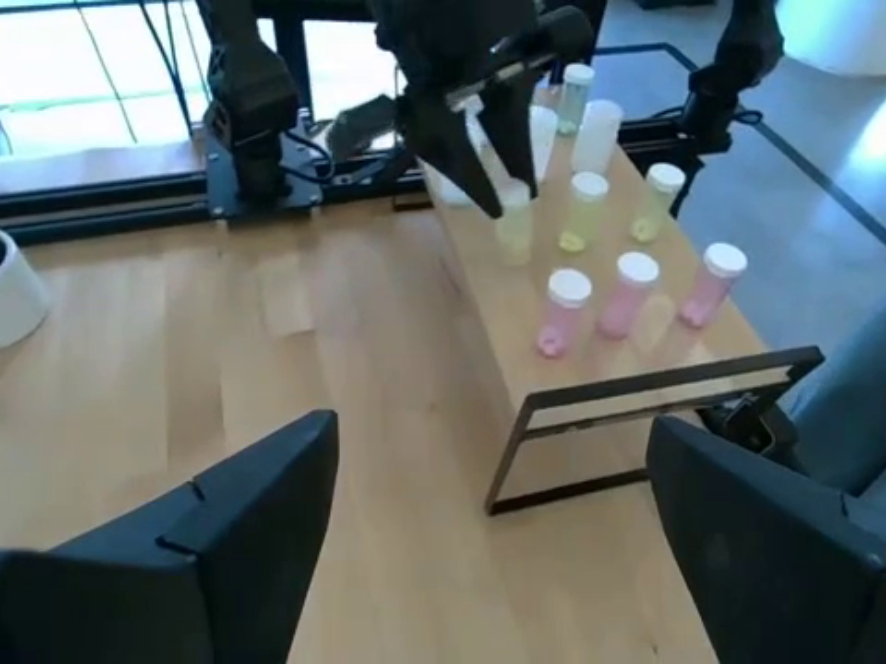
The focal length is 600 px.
If this image is rotated 90 degrees counterclockwise, would the pink medicine bottle near (639,268) end up above or below the gripper?
Above.

From the camera's perspective, should a hand pushing the pink medicine bottle near (639,268) sideways toward the gripper start on its left or right side?
Right.

